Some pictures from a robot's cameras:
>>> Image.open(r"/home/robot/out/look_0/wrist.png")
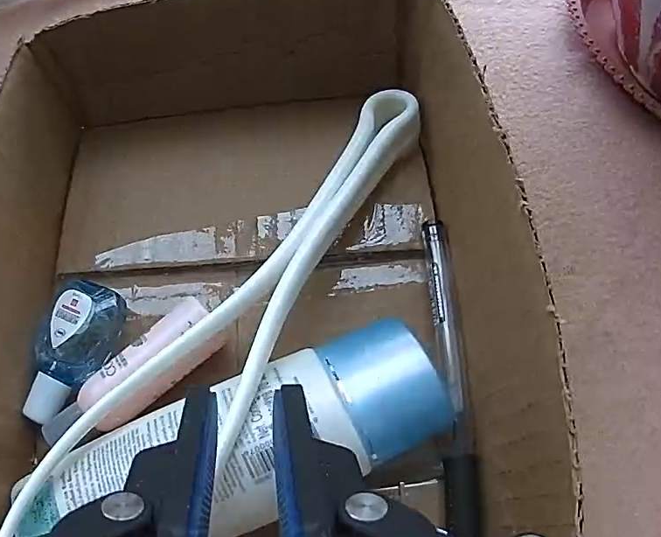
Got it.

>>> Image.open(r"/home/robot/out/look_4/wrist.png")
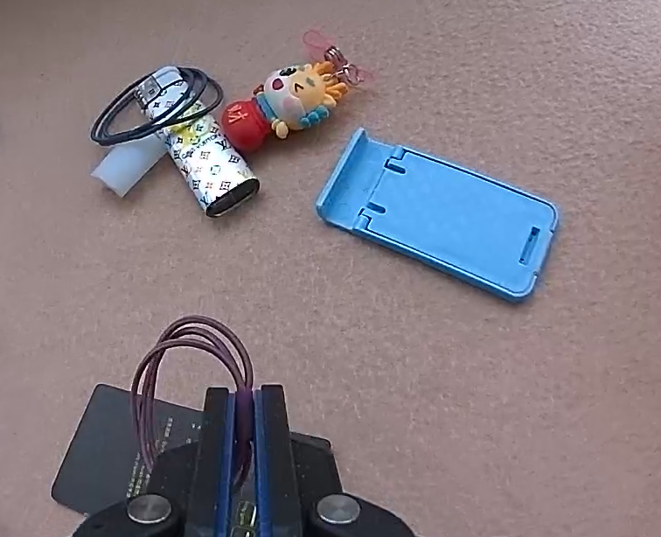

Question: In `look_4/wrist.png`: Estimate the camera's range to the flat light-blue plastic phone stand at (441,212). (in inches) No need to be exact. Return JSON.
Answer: {"estimate_in": 7}

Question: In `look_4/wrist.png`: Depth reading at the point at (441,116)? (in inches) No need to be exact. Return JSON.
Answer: {"estimate_in": 8}

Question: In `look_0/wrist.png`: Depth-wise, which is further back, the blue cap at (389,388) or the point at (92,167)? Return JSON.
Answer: {"estimate": "point at (92,167)"}

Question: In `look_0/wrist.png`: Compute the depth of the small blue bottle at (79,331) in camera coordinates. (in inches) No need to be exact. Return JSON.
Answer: {"estimate_in": 7}

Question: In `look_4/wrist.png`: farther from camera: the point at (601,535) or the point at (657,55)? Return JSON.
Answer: {"estimate": "point at (657,55)"}

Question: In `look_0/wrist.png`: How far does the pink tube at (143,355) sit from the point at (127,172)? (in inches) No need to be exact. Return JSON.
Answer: {"estimate_in": 4}

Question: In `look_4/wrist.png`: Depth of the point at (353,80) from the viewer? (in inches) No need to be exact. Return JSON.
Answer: {"estimate_in": 8}

